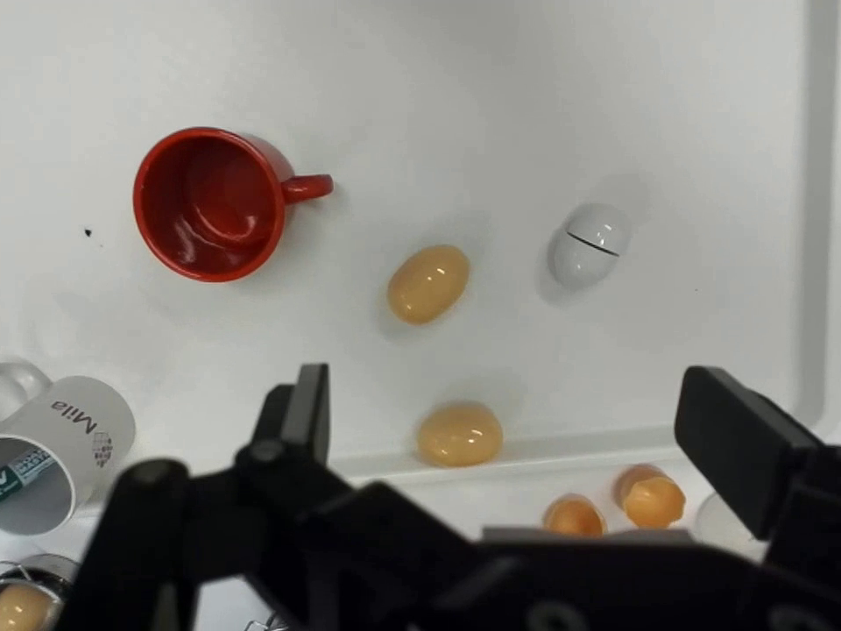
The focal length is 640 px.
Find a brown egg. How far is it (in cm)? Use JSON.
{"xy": [459, 432], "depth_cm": 47.6}
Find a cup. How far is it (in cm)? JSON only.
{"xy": [74, 419], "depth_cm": 46.9}
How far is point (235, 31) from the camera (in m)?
0.429
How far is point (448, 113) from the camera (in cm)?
43.6
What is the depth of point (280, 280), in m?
0.481
